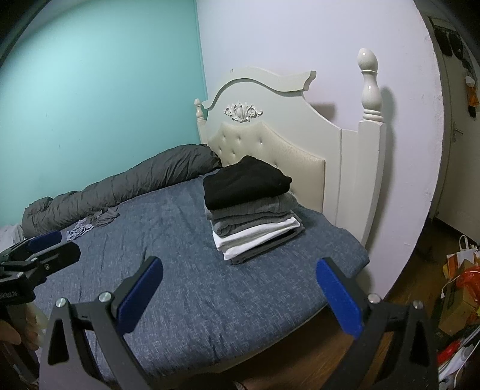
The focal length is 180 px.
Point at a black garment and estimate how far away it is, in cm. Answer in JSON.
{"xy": [247, 180], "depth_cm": 52.3}
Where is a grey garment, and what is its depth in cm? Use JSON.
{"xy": [282, 203], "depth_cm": 55.0}
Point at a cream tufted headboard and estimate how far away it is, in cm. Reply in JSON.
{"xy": [260, 115], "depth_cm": 80.8}
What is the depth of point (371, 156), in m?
0.434
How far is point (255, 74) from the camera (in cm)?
69.8
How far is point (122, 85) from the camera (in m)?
1.102
